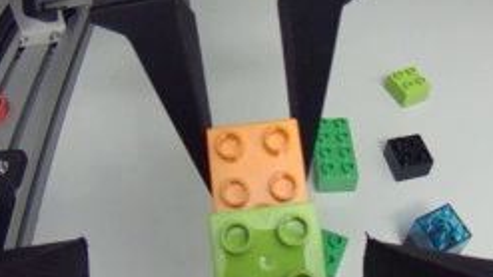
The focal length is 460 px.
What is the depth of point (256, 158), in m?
0.150
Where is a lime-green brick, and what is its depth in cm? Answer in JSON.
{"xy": [406, 84], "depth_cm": 40.2}
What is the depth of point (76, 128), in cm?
41.7
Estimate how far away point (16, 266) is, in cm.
7.5
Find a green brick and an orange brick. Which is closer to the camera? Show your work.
Green brick: pixel (264, 240), depth ≈ 12.5 cm
Orange brick: pixel (256, 148), depth ≈ 15.1 cm
Compare the depths: 12.5 < 15.1
Closer to the camera: green brick
